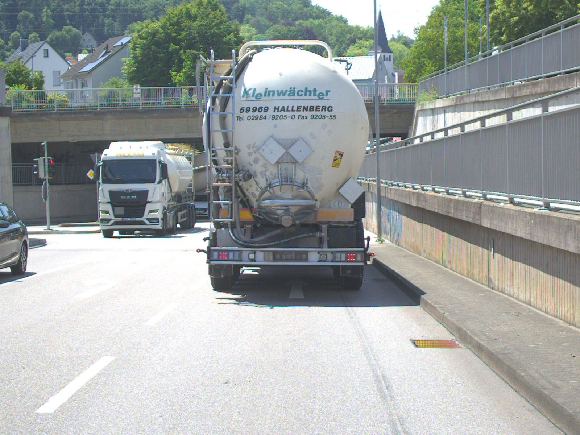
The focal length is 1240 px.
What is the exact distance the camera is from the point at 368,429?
8.29m

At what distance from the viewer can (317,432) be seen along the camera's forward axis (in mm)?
8147

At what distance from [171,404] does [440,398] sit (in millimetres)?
2062

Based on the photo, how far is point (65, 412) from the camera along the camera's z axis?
350 inches

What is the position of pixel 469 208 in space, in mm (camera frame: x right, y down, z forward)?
(3046, -143, 21043)

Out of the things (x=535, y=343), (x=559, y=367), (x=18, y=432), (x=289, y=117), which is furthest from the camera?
(x=289, y=117)

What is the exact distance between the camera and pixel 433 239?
28.2m

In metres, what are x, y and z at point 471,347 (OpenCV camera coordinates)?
(1.89, 1.34, 12.93)

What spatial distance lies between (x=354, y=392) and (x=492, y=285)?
9700 mm

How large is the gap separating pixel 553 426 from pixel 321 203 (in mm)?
9531

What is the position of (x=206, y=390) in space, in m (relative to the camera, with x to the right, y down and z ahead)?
(-0.66, 1.37, 9.88)

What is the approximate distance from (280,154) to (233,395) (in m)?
8.32

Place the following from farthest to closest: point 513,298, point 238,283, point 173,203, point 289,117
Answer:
point 173,203 > point 238,283 > point 289,117 > point 513,298

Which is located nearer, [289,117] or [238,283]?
[289,117]

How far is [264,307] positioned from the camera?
57.4 ft

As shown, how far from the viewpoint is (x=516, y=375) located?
10.3 m

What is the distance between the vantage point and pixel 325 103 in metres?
17.9

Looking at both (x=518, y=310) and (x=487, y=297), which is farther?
(x=487, y=297)

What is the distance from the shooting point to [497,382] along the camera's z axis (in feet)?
34.0

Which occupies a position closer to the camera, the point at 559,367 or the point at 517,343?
the point at 559,367

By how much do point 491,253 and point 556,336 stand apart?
23.1ft

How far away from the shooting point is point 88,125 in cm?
7326

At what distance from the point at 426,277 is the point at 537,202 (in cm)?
636
